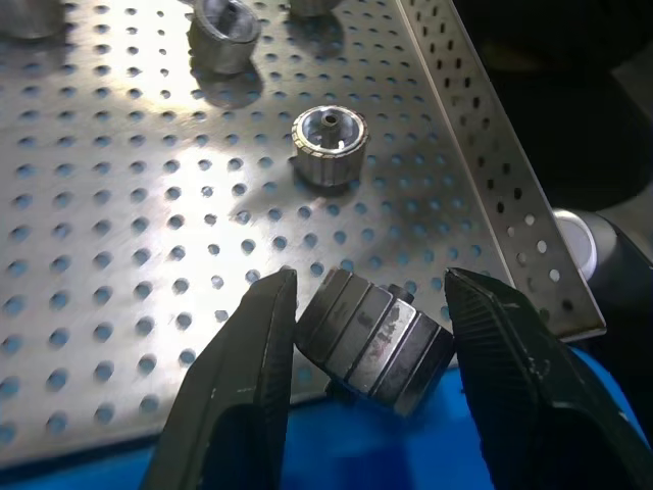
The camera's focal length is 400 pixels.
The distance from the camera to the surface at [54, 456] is 13.5 cm.
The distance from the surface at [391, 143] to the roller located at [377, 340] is 15.6 cm.
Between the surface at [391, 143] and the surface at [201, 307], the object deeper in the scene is the surface at [391, 143].
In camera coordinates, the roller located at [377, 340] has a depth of 9.7 cm.
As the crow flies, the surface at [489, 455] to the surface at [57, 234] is 17.4 cm.
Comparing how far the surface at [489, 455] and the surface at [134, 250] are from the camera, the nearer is the surface at [489, 455].
